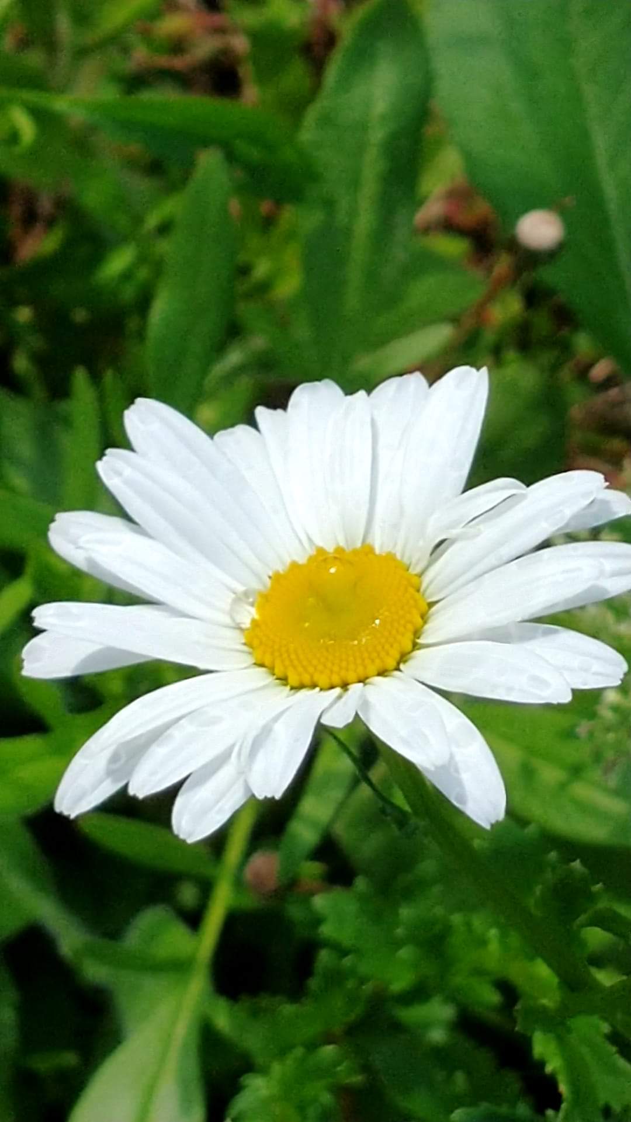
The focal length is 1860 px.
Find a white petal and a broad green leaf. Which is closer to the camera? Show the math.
White petal: at (147, 633), depth ≈ 15.4 cm
Broad green leaf: at (194, 289), depth ≈ 20.6 cm
Comparison: 15.4 < 20.6
Answer: white petal
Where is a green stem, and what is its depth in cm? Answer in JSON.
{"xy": [489, 879], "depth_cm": 15.0}
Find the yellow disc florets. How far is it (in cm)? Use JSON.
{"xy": [337, 617], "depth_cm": 15.6}
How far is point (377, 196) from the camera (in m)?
0.22
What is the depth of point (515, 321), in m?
0.25
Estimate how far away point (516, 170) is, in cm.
22.5
